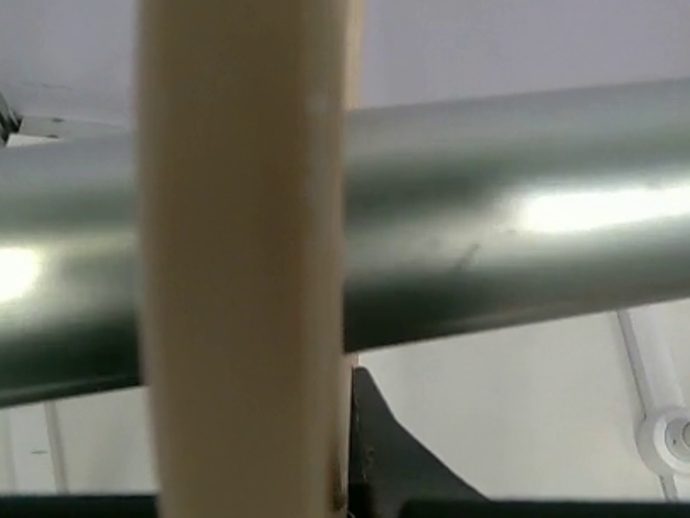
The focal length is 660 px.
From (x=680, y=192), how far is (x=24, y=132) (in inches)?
27.16

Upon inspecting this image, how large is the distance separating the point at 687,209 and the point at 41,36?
23.56 inches

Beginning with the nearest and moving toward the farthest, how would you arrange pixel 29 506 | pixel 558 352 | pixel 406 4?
1. pixel 29 506
2. pixel 406 4
3. pixel 558 352

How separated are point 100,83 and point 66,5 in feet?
0.299

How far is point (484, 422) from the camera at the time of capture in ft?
1.872

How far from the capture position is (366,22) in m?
0.528

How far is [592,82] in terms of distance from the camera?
571 mm

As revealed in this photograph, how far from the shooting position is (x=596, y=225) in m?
0.075

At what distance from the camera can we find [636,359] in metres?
0.600

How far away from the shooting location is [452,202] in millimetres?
72

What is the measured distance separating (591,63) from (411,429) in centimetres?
52.5

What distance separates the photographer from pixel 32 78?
0.614m

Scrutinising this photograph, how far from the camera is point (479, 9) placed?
0.510 m

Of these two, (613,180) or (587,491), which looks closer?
(613,180)

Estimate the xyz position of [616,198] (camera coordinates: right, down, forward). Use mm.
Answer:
(31, -7, 76)

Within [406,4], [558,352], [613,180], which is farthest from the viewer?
[558,352]

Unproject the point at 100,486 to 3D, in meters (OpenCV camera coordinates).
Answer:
(-0.197, 0.183, 0.517)

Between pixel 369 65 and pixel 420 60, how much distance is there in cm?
4.3

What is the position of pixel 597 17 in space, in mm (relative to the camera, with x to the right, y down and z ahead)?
(192, -183, 509)

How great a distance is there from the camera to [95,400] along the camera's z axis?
1.792 feet

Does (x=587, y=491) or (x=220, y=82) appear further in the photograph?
(x=587, y=491)

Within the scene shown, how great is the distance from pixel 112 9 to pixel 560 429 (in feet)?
1.688

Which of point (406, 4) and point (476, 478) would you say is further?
point (406, 4)
